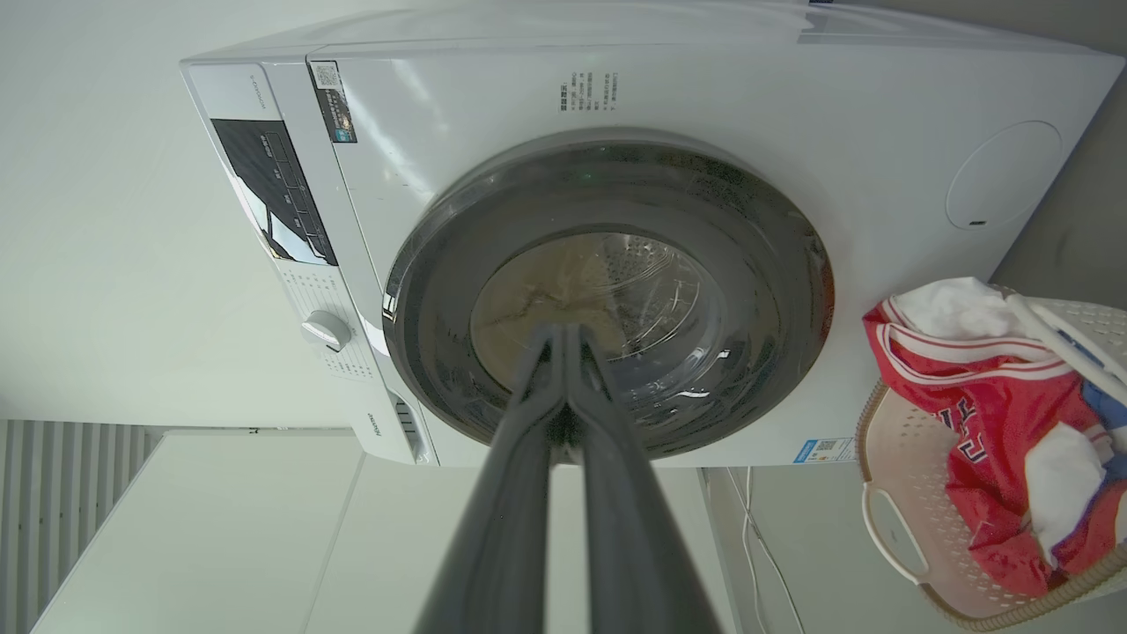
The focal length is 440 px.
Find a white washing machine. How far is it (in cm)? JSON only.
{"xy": [679, 174], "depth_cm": 34.8}
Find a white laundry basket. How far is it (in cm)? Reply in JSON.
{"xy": [905, 443], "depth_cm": 53.2}
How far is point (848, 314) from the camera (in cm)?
50.6
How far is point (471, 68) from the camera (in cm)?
34.4
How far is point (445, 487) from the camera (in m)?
1.459
